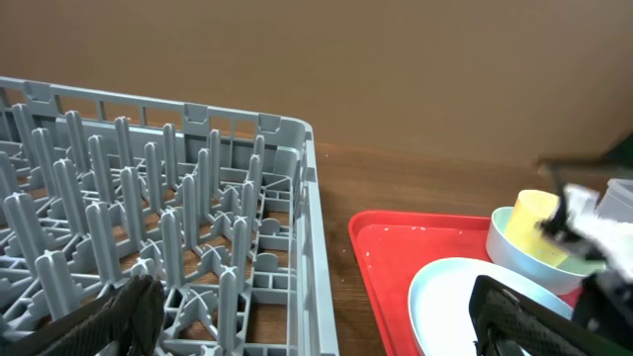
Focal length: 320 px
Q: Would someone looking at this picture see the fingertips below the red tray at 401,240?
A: yes
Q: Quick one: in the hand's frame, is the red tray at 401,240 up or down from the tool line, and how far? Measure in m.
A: down: 0.17
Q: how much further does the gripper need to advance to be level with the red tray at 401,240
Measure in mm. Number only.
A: 254
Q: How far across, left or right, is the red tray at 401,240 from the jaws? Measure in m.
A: right: 0.10
